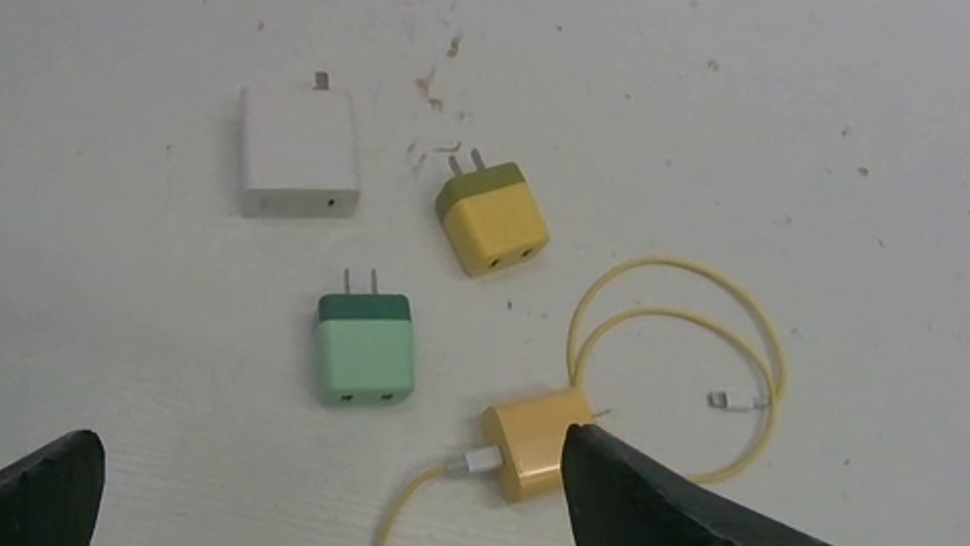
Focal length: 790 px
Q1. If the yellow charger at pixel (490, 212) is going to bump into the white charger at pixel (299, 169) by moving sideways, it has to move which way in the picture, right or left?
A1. left

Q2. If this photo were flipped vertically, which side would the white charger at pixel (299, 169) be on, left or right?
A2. left

